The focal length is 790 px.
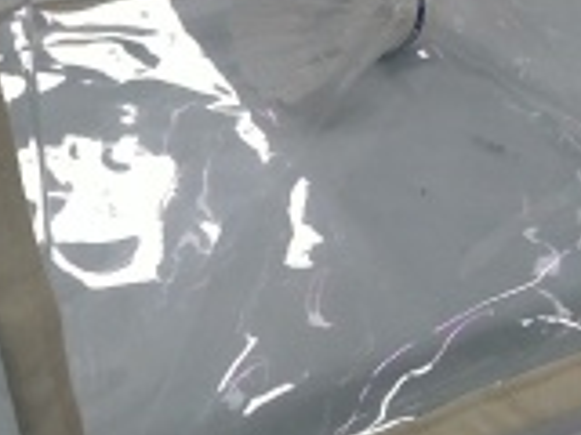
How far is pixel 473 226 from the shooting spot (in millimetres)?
242

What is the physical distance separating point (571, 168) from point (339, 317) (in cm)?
10.8

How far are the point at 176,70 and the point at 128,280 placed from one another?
0.380 feet

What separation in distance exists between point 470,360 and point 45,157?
139mm

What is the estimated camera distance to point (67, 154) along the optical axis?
0.827 ft

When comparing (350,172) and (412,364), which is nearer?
(412,364)

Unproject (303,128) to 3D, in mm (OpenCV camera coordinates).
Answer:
(4, -31, 276)

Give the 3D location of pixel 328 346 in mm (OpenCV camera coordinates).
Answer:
(9, 32, 201)

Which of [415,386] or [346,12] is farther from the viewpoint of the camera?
[346,12]

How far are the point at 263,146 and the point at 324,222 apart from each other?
0.042 meters

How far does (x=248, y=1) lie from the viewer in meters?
0.347

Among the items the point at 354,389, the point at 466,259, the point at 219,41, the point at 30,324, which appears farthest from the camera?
the point at 219,41

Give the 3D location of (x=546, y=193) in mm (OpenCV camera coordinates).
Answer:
(78, -8, 257)

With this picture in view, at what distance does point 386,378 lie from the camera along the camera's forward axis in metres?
0.196

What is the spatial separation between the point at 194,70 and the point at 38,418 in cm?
19.9

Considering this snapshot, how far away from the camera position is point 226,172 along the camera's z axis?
252mm

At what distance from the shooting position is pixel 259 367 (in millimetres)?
194

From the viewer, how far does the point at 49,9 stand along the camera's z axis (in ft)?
1.100

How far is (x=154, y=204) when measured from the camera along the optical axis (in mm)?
237

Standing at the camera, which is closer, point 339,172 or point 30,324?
point 30,324

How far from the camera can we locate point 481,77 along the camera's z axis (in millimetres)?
314

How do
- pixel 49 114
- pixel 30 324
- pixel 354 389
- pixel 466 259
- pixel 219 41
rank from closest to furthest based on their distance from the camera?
pixel 30 324
pixel 354 389
pixel 466 259
pixel 49 114
pixel 219 41

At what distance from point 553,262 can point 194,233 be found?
0.331 ft
